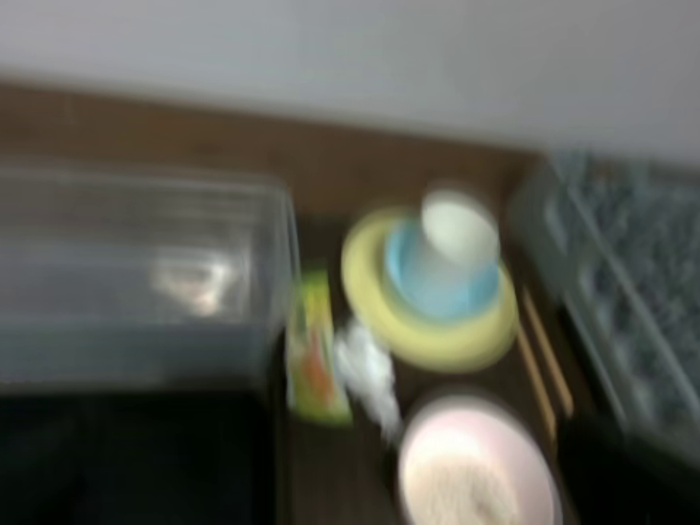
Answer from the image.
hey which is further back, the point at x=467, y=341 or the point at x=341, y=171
The point at x=341, y=171.

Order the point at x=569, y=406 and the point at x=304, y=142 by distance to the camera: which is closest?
The point at x=569, y=406.

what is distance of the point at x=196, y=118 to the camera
570 mm.

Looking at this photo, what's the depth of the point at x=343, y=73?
619 mm.

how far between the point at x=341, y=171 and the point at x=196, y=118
189 mm.

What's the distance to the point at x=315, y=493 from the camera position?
354 mm.

